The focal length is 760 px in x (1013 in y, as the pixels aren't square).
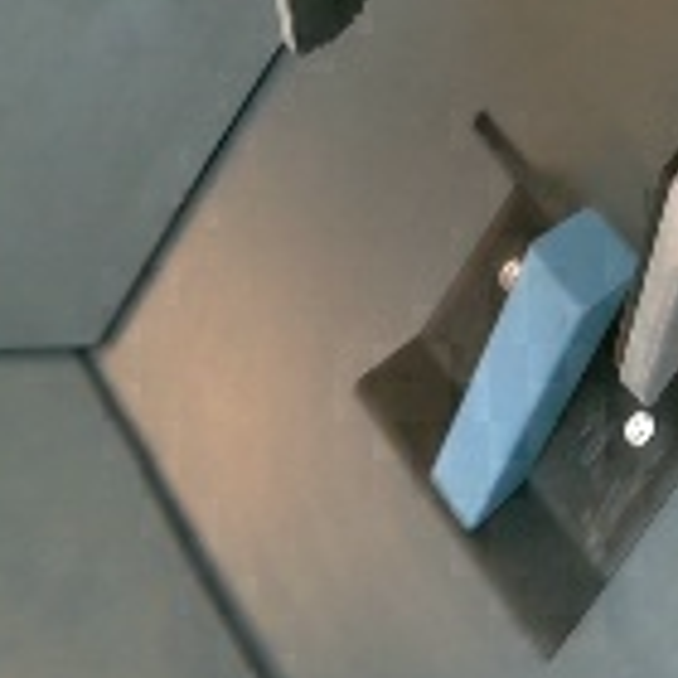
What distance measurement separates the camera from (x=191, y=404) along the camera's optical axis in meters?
0.42

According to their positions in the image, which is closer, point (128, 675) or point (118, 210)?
point (128, 675)

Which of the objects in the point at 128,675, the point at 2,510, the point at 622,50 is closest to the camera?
the point at 622,50

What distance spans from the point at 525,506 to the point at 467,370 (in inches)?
2.13

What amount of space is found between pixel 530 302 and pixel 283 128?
0.662 feet

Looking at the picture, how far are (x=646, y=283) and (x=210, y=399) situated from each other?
338 millimetres

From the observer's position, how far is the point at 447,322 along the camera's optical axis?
1.152 feet

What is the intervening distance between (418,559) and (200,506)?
0.413 ft

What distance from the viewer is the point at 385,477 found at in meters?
0.37

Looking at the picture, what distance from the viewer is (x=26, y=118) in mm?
411

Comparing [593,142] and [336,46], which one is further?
[336,46]

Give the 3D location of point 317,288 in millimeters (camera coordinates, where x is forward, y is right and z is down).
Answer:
(394, -10, -20)

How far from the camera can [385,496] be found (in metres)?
0.37

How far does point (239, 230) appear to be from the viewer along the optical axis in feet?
1.38

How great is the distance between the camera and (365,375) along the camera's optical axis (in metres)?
0.34

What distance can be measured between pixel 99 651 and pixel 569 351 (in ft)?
0.84

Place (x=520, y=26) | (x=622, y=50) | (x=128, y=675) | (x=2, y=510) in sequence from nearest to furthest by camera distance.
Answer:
(x=622, y=50) < (x=520, y=26) < (x=128, y=675) < (x=2, y=510)

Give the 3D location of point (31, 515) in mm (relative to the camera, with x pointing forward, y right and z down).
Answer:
(410, -155, 67)

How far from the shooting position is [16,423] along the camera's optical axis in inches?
17.08

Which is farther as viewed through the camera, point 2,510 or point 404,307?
point 2,510

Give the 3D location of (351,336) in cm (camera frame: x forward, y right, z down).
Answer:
(38.2, 0.7, -0.1)

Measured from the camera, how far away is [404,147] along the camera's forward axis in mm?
377

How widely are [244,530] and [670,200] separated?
33.5 centimetres
